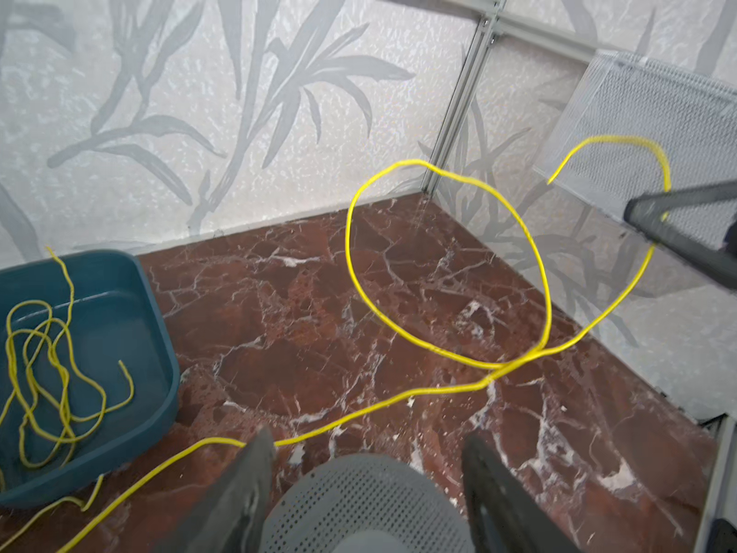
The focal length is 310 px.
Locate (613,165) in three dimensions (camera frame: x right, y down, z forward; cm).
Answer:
(43.9, -18.6, 55.7)

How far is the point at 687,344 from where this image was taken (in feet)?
1.809

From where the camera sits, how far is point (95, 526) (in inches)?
10.74

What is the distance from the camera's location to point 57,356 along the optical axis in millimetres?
347

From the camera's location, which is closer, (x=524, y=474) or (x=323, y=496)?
(x=323, y=496)

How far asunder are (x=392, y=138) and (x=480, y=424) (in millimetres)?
574

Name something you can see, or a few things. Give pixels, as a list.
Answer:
- bin (162,364)
- cable (404,397)

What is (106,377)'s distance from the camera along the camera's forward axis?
347mm

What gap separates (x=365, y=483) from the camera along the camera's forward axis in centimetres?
28.2

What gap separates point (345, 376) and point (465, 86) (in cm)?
66.1

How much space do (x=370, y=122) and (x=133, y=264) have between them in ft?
1.608

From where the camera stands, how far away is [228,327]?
16.92 inches

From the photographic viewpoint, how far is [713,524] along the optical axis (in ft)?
1.314

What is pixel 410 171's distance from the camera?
82.1 cm

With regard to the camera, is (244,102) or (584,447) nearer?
(584,447)

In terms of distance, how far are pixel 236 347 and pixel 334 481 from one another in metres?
0.214

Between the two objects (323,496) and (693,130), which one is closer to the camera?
(323,496)

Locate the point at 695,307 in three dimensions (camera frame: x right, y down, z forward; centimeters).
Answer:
(55.5, 4.9, 53.0)
